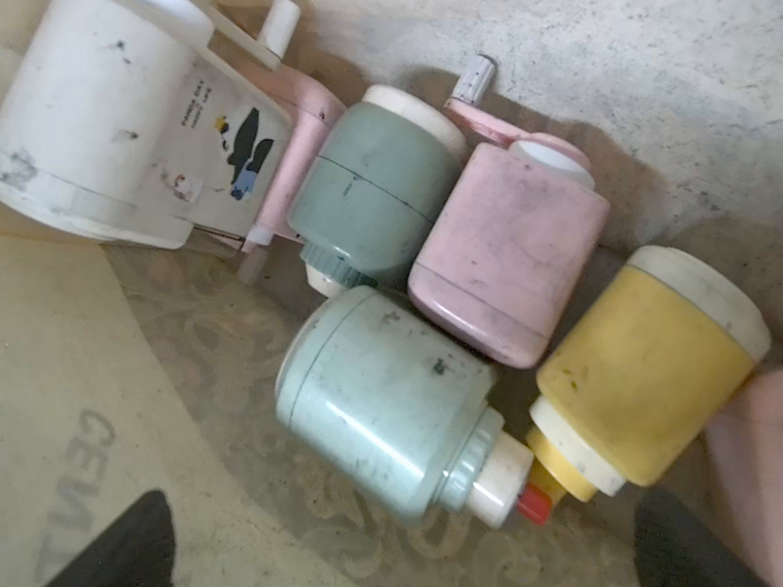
sideways and up-down end effector shift to the sage green sharpener near x=388, y=167 (mm):
left: 1; up: 15
the sage green sharpener near x=388, y=167 offset from the fingertips along pointing direction (mm):
138
